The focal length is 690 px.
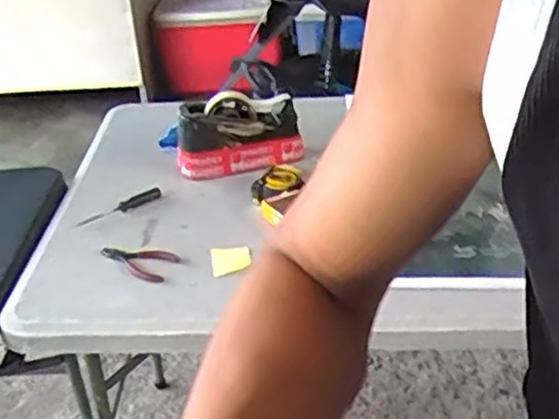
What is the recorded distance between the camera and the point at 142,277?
0.905 meters

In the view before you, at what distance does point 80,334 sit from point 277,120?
0.507 metres

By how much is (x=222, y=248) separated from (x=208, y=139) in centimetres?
23.6

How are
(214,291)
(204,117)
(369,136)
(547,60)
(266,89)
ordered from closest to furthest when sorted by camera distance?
(547,60), (369,136), (214,291), (204,117), (266,89)

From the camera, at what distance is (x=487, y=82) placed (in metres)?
0.233

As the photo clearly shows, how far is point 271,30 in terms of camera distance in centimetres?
216.4

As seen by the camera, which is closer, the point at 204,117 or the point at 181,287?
the point at 181,287

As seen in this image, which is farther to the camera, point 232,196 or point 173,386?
point 173,386

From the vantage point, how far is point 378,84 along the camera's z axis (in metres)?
0.280

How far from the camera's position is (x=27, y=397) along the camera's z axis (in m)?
1.730

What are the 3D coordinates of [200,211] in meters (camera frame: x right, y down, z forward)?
(-0.119, 0.003, 1.048)

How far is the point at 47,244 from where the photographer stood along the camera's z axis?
0.967 meters

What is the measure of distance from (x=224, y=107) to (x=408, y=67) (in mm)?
891

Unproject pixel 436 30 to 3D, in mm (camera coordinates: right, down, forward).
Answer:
(54, -62, 242)

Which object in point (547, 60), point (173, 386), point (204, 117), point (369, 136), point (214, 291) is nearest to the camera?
point (547, 60)

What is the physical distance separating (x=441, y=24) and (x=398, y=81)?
0.108 ft

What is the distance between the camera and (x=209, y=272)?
930 mm

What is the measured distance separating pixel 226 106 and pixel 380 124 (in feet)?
2.866

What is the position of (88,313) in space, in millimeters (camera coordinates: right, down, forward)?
(-233, 128, 846)

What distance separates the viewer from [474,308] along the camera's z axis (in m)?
0.809

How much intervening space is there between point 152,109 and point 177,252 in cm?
48.4

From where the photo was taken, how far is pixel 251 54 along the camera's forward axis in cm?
221.5
